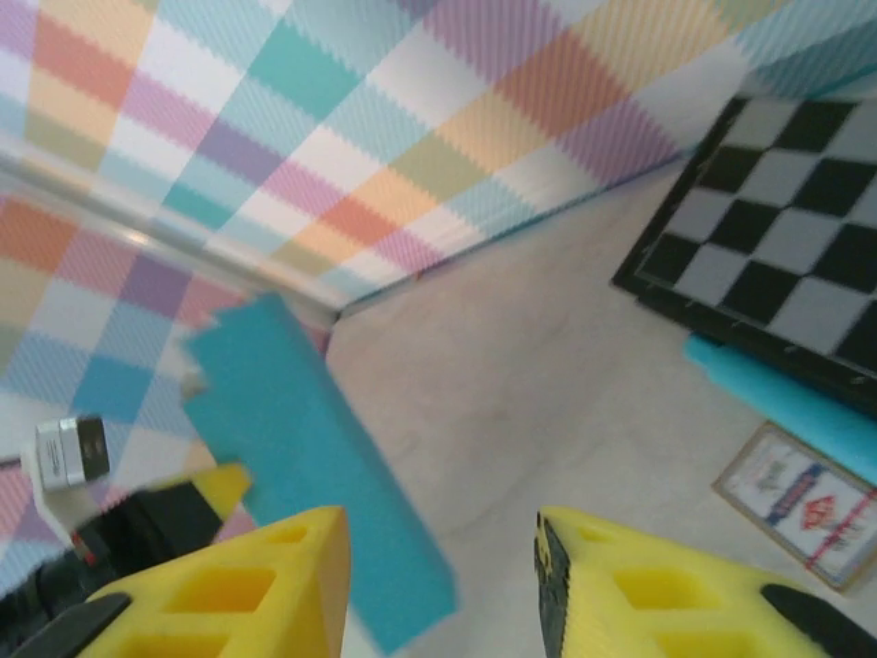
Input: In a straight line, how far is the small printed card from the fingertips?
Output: approximately 12.5 in
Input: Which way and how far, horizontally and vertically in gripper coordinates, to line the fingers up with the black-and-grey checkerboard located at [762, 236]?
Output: right by 8.9 in, down by 1.3 in
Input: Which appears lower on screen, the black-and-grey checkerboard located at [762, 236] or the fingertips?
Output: the fingertips
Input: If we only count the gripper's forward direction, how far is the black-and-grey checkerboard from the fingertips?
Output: approximately 11.7 in
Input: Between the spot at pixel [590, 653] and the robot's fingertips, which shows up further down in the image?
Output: the spot at pixel [590, 653]
